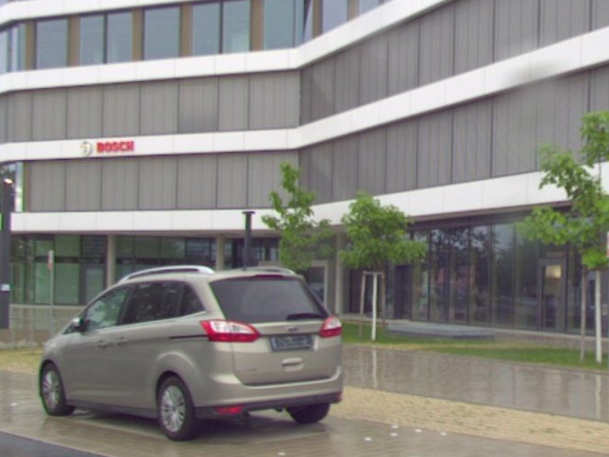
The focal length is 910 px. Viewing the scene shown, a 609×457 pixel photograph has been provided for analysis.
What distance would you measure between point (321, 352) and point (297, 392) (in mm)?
491

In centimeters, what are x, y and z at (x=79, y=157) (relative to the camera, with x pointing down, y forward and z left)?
(-399, 5689, 1303)

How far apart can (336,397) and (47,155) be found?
170 ft

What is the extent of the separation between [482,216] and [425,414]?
26.5 m

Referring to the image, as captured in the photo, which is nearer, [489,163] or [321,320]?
[321,320]

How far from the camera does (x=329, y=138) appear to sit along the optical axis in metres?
45.8

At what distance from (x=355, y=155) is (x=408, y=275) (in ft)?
20.7

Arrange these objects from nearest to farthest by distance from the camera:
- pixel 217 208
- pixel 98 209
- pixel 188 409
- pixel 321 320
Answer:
1. pixel 188 409
2. pixel 321 320
3. pixel 217 208
4. pixel 98 209

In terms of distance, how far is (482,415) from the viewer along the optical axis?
10136 mm

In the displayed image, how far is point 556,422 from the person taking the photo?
9.40m

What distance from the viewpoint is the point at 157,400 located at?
927 cm

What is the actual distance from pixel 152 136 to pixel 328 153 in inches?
507

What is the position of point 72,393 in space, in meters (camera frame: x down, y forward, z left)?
(1.83, 10.74, 2.57)

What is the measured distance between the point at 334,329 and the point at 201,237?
48457 mm

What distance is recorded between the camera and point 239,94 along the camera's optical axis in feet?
171

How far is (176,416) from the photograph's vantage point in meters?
8.96

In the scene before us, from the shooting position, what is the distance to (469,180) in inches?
1384

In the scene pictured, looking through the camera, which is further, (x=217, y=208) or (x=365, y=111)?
(x=217, y=208)

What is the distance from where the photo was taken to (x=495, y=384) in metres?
13.5

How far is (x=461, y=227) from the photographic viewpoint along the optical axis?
122 ft

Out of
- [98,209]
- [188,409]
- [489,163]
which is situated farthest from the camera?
[98,209]

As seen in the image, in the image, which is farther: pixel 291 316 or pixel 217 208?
pixel 217 208

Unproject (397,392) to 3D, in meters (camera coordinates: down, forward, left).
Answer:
(2.25, 12.73, -1.33)
